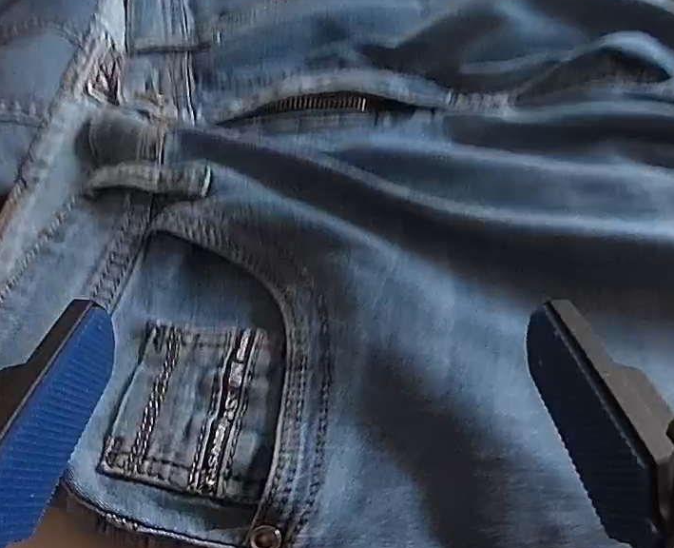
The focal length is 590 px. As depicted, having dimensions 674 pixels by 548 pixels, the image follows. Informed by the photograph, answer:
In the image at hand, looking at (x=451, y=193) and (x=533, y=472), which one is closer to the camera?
(x=533, y=472)

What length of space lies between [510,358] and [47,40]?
0.257 meters

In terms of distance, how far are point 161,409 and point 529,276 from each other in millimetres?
127

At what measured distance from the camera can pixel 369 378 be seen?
0.175 metres

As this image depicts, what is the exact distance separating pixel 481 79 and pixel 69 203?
0.196m

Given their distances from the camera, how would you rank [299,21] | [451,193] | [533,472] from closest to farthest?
[533,472] → [451,193] → [299,21]

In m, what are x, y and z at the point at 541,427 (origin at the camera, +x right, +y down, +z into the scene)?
(0.059, 0.047, 0.162)

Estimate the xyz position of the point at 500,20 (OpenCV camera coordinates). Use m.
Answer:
(0.086, -0.128, 0.275)

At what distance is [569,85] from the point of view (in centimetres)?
25.8

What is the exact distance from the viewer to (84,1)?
0.288 meters

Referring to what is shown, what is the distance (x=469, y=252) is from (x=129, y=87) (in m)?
0.184

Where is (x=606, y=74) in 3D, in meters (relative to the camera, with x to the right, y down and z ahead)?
(0.135, -0.093, 0.257)

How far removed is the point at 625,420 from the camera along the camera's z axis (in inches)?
3.03

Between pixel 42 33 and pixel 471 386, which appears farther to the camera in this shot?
pixel 42 33

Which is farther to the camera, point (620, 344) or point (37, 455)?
point (620, 344)

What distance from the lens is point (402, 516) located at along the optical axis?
0.504 feet

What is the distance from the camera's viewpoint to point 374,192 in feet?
0.686

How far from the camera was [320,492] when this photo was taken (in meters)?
0.155

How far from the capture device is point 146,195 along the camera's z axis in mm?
215

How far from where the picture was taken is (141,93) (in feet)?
0.865

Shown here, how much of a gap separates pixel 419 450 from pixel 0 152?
0.640 ft

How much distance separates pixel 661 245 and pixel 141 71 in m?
0.259

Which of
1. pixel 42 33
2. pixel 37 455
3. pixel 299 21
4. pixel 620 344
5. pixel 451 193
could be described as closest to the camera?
pixel 37 455
